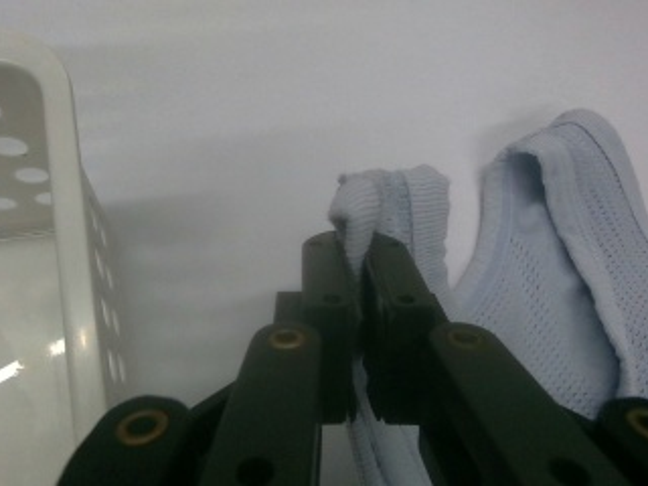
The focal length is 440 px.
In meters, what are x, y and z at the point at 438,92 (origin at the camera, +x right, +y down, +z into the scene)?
(0.059, -0.078, 0.228)

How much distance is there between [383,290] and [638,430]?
1.68 inches

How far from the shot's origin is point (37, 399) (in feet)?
0.479

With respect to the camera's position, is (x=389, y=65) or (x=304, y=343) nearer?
(x=304, y=343)

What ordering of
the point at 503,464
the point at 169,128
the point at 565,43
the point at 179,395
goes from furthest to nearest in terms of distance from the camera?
the point at 565,43, the point at 169,128, the point at 179,395, the point at 503,464

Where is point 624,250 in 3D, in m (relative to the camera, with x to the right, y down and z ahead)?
(0.139, 0.003, 0.208)

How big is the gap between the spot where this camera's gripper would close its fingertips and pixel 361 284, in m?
0.008

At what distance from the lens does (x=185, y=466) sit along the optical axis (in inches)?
2.18

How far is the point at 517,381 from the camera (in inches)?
2.47

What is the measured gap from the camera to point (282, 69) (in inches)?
8.23

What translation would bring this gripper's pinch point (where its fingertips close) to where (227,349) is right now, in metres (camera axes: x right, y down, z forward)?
(-0.042, 0.033, 0.053)

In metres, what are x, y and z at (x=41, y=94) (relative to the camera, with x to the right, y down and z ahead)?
(-0.065, -0.034, 0.098)

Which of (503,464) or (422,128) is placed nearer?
(503,464)

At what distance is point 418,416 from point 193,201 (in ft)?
0.432

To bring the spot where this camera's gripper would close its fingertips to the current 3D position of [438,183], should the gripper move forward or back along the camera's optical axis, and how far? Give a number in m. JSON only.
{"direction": "forward", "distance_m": 0.031}

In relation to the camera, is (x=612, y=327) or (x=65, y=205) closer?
(x=65, y=205)

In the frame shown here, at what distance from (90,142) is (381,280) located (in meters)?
0.147

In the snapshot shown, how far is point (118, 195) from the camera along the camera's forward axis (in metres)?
0.174

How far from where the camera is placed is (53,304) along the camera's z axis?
6.12 inches

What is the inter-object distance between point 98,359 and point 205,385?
86 mm

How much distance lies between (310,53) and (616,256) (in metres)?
0.173

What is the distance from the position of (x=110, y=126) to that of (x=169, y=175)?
0.033 m

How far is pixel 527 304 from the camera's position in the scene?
195 mm

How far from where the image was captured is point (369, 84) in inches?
8.62

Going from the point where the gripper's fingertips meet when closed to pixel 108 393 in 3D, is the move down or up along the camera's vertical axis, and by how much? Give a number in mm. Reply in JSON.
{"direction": "down", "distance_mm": 21}

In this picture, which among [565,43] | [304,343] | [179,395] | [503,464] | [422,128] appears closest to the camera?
[503,464]

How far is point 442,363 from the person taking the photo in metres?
0.068
